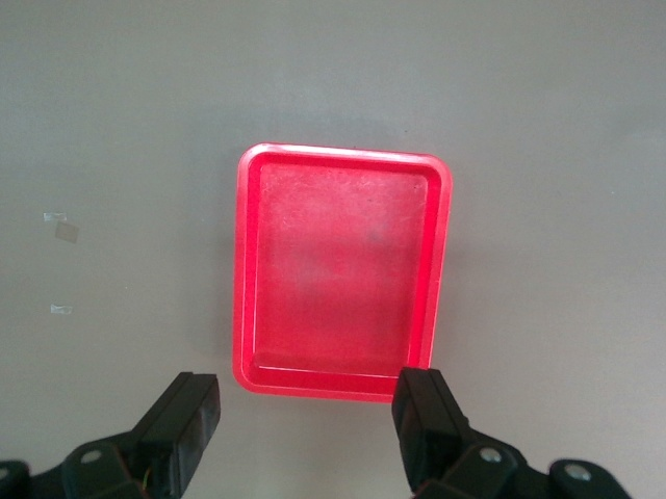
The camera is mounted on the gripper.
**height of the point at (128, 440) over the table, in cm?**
Measured up from the table, the point at (128, 440) is at 41.4 centimeters.

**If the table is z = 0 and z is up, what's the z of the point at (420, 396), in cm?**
The point at (420, 396) is 37.8 centimeters above the table.

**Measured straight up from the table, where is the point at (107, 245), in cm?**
The point at (107, 245) is 0.0 centimeters above the table.

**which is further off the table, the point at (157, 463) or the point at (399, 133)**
The one that's higher is the point at (157, 463).

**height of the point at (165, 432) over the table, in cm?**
The point at (165, 432) is 40.8 centimeters above the table.

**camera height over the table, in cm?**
The lens's height over the table is 53.1 centimeters.

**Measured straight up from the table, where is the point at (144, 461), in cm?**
Measured up from the table, the point at (144, 461) is at 41.9 centimeters.

